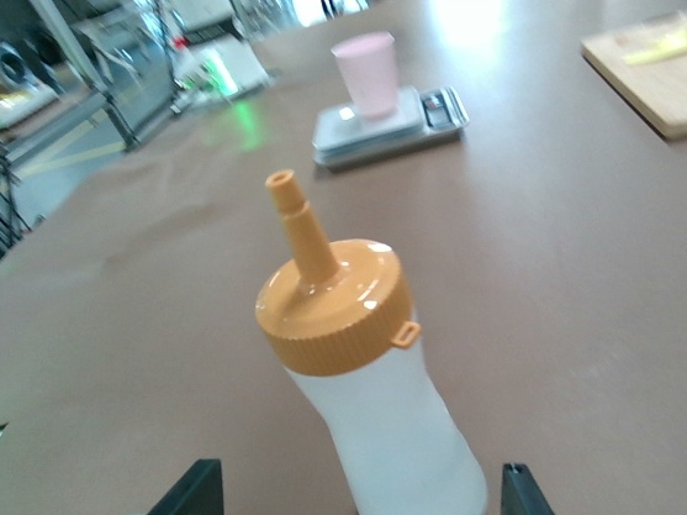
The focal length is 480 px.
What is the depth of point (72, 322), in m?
0.503
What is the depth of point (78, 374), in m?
0.432
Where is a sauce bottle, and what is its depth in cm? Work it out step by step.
Pixel: (370, 408)
Edge pixels: (304, 395), (420, 334)
Size in the image = sqrt((420 - 304)^2 + (395 - 334)^2) = 131 px
Real size: about 4.8 cm
Distance = focal length * real size / size in the image = 480 * 4.8 / 131 = 17.6 cm
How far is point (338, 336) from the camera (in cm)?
14.7
